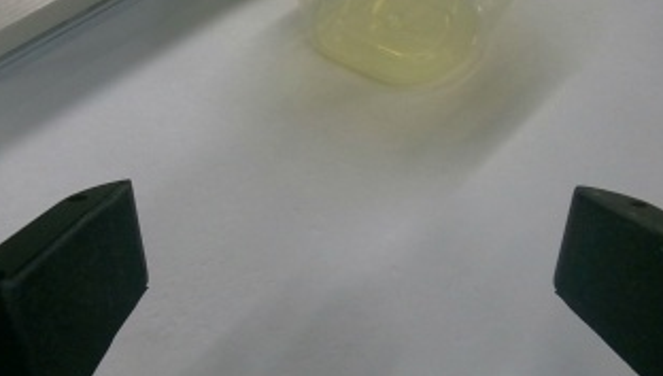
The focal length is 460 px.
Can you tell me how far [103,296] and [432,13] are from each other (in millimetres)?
181

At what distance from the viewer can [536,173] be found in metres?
0.163

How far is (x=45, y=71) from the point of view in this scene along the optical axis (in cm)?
18.8

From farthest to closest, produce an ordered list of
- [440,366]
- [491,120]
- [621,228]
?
1. [491,120]
2. [440,366]
3. [621,228]

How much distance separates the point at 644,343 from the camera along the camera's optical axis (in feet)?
0.247

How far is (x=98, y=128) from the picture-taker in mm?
172

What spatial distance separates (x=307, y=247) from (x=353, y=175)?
0.104ft

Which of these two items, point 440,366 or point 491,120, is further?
point 491,120

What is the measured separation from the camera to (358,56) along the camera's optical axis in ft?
0.633

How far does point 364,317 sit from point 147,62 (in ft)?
0.446

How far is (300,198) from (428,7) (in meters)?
0.111

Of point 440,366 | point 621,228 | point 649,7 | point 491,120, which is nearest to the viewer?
point 621,228

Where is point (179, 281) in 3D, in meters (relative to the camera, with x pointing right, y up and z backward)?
(-0.047, -0.029, -0.141)

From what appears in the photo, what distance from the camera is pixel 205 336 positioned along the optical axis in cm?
13.2

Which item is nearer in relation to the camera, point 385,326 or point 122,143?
point 385,326

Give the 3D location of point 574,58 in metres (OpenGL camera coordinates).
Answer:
(0.099, 0.053, -0.193)

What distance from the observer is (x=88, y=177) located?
0.528 feet

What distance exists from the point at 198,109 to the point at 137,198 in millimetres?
43

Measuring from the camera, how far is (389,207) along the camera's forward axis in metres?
0.155

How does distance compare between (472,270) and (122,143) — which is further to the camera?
(122,143)

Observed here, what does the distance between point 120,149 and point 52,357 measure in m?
0.117

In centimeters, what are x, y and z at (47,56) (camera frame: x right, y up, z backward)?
(-11.9, 5.5, -19.2)

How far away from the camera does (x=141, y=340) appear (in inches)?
5.15
